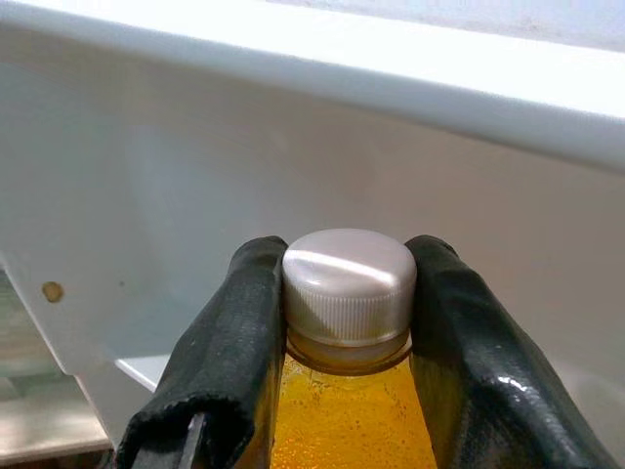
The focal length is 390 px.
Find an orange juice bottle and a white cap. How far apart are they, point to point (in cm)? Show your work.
Orange juice bottle: pixel (350, 414), depth ≈ 8.4 cm
White cap: pixel (350, 278), depth ≈ 7.4 cm
Gap across the image ≈ 3.0 cm
Depth gap = 8.4 - 7.4 = 1.0 cm
Straight-line distance = sqrt(gap across the image^2 + depth gap^2) = sqrt(3.0^2 + 1.0^2) = 3.2 cm
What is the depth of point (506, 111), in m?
0.066
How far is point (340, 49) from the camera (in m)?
0.084
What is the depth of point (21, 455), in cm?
53.9
